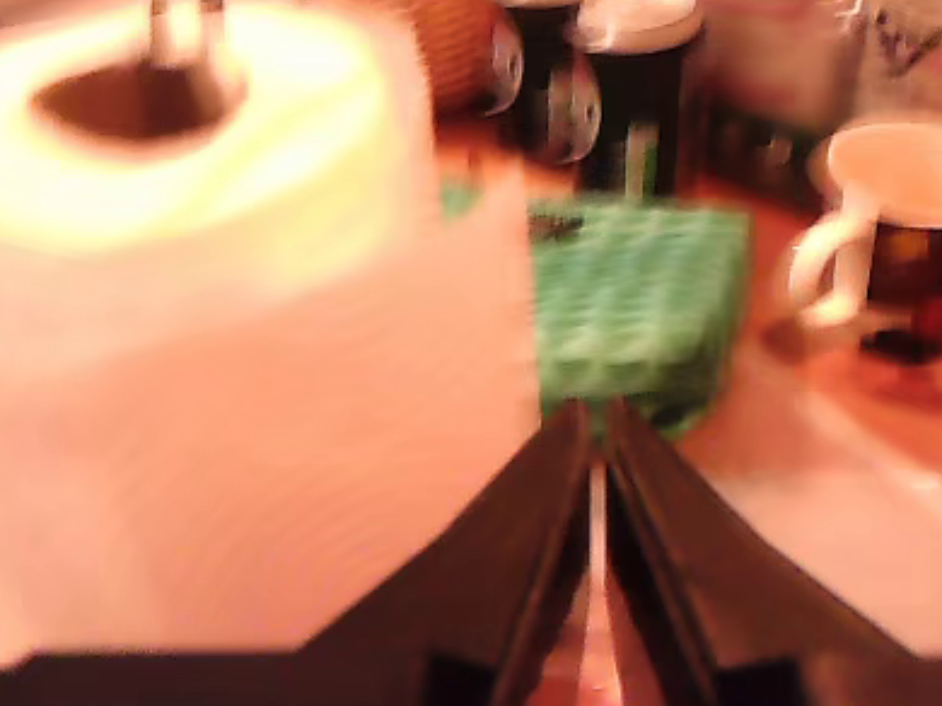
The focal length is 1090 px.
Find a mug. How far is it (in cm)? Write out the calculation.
Position in the image: (926, 187)
Edges: (864, 347), (939, 117)
Span in pixels = sqrt((939 - 864)^2 + (347 - 117)^2) = 242 px
Real span: about 10.8 cm
Depth = focal length * real span / span in pixels = 1090 * 10.8 / 242 = 48.6 cm
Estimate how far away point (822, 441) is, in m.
0.43
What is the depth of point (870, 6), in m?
0.51
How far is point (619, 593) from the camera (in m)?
0.11
